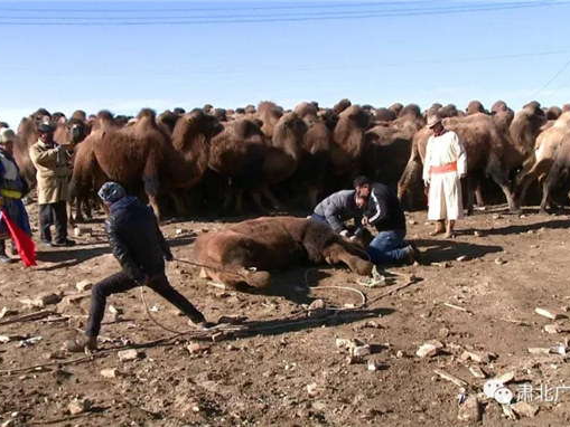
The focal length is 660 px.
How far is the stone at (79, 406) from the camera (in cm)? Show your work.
Opposite edges: (67, 407), (91, 405)
Real size ≈ 16.2 cm
Size in the image = √((91 − 67)² + (407 − 405)²) = 24 px
Distance from the camera = focal length × real size / size in the image = 660 × 16.2 / 24 = 445.5 cm
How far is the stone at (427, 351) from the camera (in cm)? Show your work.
Opposite edges: (415, 351), (439, 348)
Real size ≈ 18.6 cm
Size in the image = √((439 − 415)² + (351 − 348)²) = 24 px
Distance from the camera = focal length × real size / size in the image = 660 × 18.6 / 24 = 511.5 cm
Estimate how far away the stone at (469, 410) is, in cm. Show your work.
Opposite edges: (470, 396), (470, 421)
Real size ≈ 17.1 cm
Size in the image = 421 − 396 = 25 px
Distance from the camera = focal length × real size / size in the image = 660 × 17.1 / 25 = 451.4 cm
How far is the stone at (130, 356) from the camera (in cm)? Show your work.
Opposite edges: (117, 356), (143, 353)
Real size ≈ 21.4 cm
Size in the image = √((143 − 117)² + (356 − 353)²) = 26 px
Distance from the camera = focal length × real size / size in the image = 660 × 21.4 / 26 = 543.2 cm
